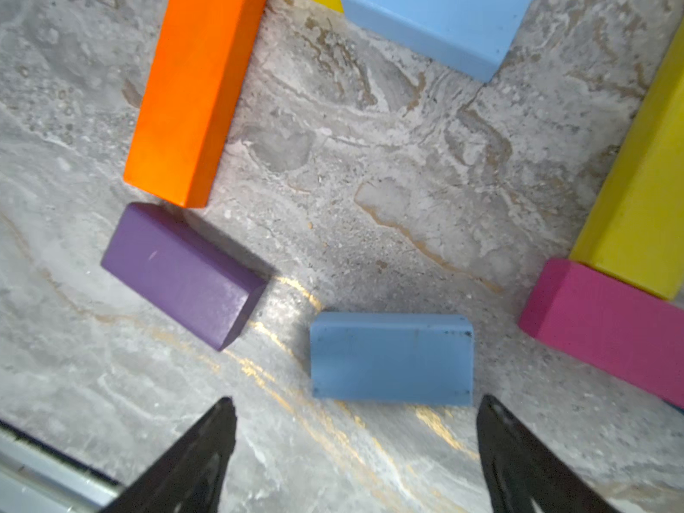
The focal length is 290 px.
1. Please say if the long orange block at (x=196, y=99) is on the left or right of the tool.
Left.
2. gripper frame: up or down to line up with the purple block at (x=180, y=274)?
Up.
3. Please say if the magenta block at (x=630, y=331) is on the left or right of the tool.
Right.
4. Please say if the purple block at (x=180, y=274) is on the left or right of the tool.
Left.
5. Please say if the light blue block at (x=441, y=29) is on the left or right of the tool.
Right.
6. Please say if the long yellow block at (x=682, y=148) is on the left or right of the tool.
Right.
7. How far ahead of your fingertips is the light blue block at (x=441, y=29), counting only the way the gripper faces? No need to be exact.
Approx. 5 cm.
